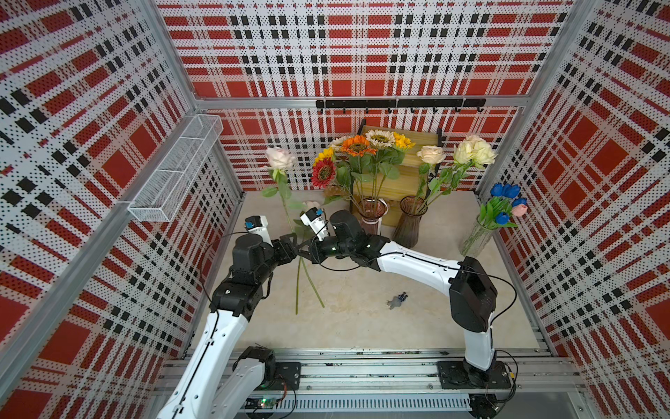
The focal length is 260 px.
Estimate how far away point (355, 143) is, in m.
0.774
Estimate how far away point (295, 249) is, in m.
0.684
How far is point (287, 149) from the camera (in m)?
1.113
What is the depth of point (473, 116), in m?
0.988
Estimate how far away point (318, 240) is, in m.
0.694
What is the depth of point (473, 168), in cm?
118.5
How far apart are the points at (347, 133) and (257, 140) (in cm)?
37.9
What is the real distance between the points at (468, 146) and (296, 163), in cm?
74.1
